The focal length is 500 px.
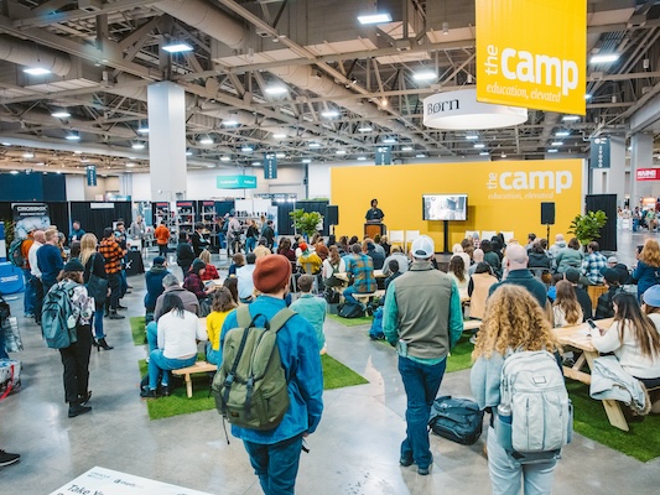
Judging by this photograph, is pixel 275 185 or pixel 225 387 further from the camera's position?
pixel 275 185

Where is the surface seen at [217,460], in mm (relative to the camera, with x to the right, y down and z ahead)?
(-840, 1596, 3789)

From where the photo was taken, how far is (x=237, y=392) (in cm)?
202

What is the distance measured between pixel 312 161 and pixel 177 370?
109 feet

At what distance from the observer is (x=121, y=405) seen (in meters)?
4.92

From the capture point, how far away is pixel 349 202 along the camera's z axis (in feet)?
55.1

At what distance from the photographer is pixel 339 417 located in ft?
14.8

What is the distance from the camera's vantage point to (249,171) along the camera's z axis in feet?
130

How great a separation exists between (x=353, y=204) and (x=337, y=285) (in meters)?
8.24

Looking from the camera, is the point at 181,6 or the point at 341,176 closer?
the point at 181,6

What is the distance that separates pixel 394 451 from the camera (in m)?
3.86

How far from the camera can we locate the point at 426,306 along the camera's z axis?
3206mm

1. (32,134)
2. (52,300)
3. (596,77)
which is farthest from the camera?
(32,134)

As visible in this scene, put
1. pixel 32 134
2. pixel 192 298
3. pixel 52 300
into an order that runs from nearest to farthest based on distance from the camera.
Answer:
1. pixel 52 300
2. pixel 192 298
3. pixel 32 134

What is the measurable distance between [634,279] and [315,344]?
6113 millimetres

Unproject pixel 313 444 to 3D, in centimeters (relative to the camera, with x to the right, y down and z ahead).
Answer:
(-13, 157, 400)

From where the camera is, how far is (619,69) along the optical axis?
1562cm

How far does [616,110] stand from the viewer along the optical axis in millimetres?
20311

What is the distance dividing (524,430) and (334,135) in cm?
2215

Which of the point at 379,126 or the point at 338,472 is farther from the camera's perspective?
the point at 379,126

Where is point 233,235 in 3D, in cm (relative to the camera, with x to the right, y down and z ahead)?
(-330, -40, 1734)

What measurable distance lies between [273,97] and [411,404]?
1492 centimetres

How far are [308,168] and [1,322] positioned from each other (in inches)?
1297
